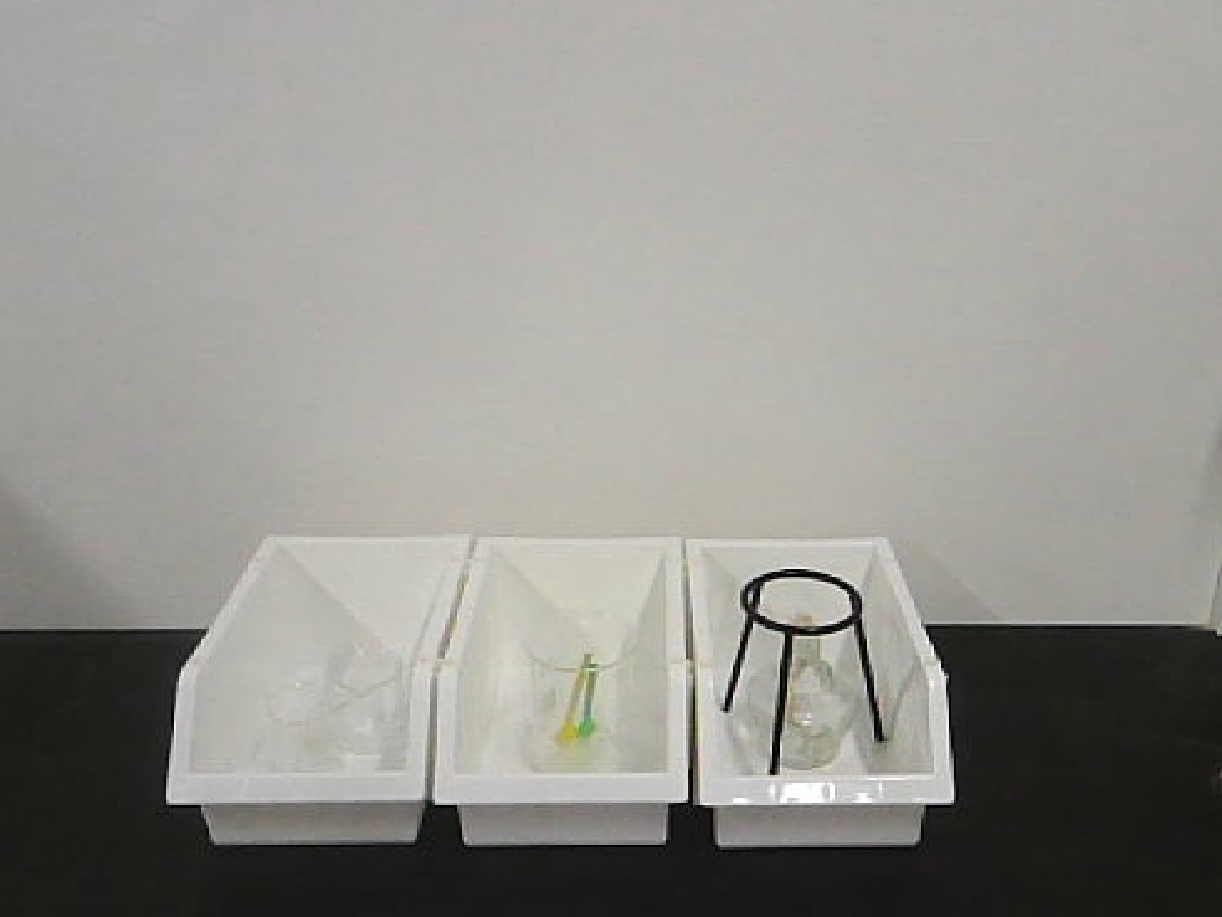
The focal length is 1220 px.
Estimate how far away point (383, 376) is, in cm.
92.9
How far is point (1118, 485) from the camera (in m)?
0.98
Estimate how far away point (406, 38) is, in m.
0.84
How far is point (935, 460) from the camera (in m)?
0.96
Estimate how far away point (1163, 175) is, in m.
0.88
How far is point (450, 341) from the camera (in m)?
0.92
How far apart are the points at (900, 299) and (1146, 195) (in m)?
0.19
